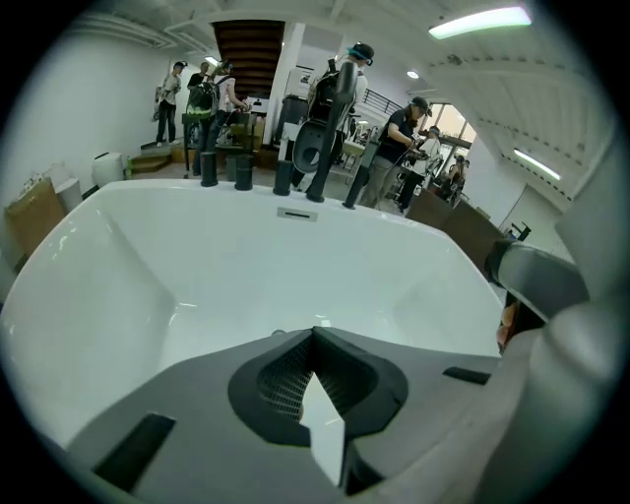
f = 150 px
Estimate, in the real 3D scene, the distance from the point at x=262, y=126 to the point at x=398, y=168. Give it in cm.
I get 224.2 cm.
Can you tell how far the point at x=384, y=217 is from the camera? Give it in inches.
It's 17.4 in away.
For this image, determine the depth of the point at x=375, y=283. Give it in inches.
The camera is 23.5 in from the point at x=375, y=283.
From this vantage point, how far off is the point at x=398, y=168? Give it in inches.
Somewhere near 55.6 in.
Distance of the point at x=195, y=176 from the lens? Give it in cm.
Looks like 161.5 cm.
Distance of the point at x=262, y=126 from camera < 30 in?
No.
